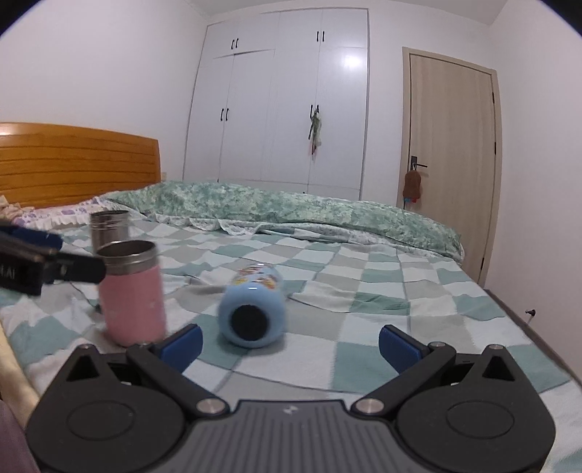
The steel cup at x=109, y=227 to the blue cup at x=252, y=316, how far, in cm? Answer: 23.5
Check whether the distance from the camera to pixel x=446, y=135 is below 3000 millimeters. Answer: Yes
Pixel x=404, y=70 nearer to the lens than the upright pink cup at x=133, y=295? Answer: No
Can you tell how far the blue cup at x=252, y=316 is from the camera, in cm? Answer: 29.9
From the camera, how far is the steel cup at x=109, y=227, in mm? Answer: 311
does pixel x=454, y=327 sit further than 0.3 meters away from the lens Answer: Yes
